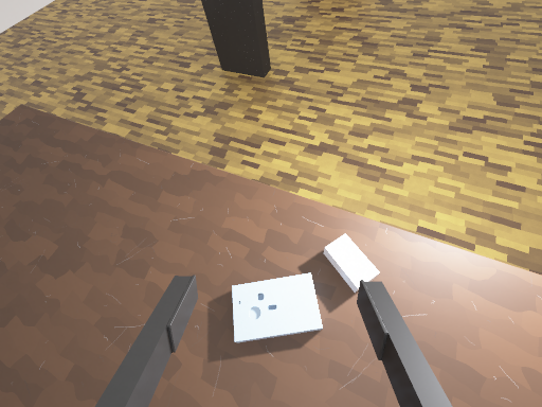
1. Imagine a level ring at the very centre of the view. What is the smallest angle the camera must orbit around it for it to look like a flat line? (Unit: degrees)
around 59°
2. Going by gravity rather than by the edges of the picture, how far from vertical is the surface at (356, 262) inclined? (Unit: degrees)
around 90°
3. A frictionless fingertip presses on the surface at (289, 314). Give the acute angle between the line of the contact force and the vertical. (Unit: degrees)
around 0°
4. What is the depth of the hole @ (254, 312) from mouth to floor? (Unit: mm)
around 4 mm
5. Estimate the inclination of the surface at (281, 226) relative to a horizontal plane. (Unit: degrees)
around 0°
